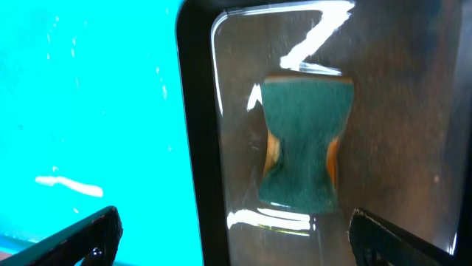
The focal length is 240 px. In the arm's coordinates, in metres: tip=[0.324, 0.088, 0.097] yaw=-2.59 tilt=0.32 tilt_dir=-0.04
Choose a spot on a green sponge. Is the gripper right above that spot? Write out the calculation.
Green sponge: pixel (306, 144)
Where the gripper would land: (265, 152)
Offset right in the picture ≈ 0.028 m
Offset up in the picture ≈ 0.011 m
Picture right, in the arm's axes = (cos(yaw), sin(yaw)) = (cos(-2.59), sin(-2.59)) = (-0.852, -0.524)
Picture up, in the arm's axes = (-sin(yaw), cos(yaw)) = (0.524, -0.852)
Move = offset right * picture right + offset up * picture up = 0.028 * (-0.852, -0.524) + 0.011 * (0.524, -0.852) = (-0.018, -0.024) m
New position = tip + move = (0.324, 0.088) + (-0.018, -0.024) = (0.306, 0.064) m
Distance to move = sqrt((-0.018)^2 + (-0.024)^2) = 0.030 m
Lined up (within 0.02 m)? 0.030 >= 0.02, so no
